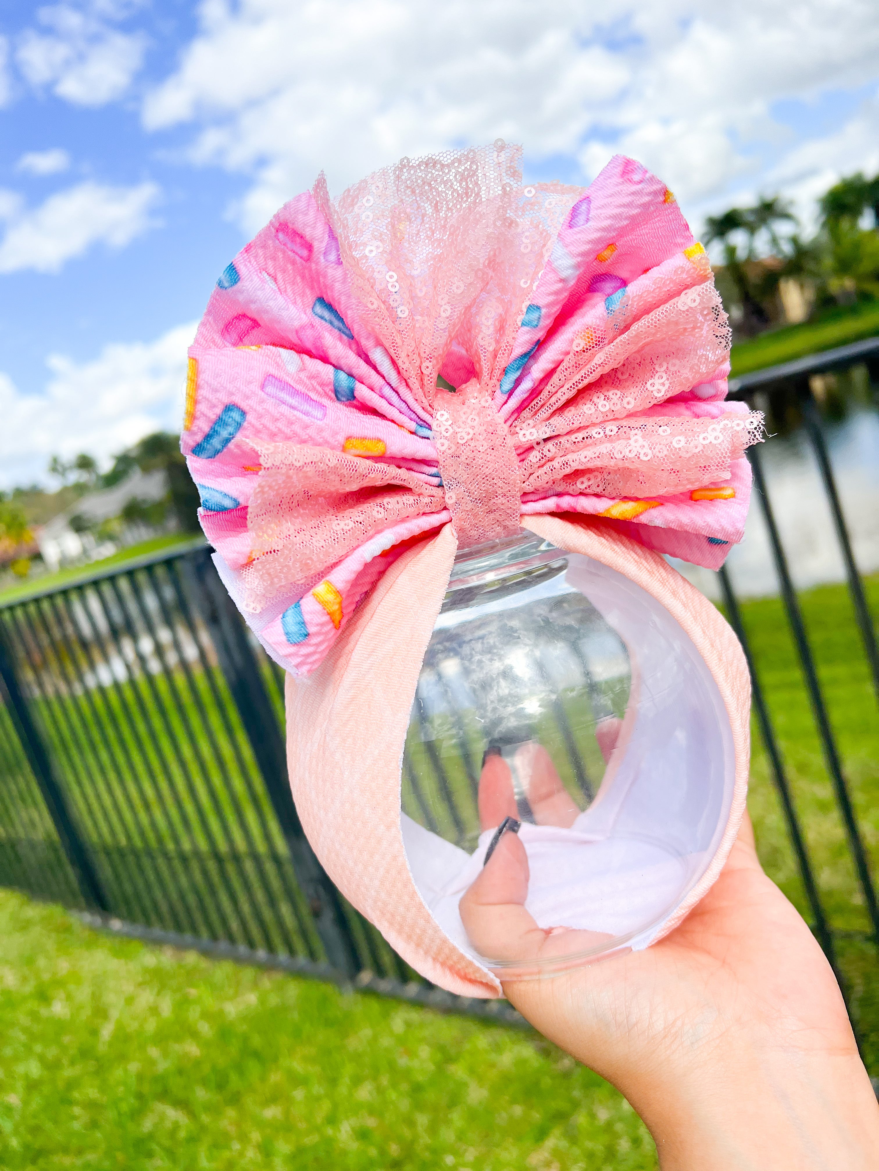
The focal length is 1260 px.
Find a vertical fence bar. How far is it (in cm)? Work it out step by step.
Pixel: (272, 758)
Opposite edges: (198, 554), (349, 975)
Span in pixels = sqrt((349 - 198)^2 + (975 - 554)^2) = 447 px
Actual span ≈ 125.1 cm
Depth = focal length * actual span / span in pixels = 1260 * 125.1 / 447 = 352.6 cm
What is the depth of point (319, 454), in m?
1.367
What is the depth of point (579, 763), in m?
1.541
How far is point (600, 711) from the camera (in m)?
1.521
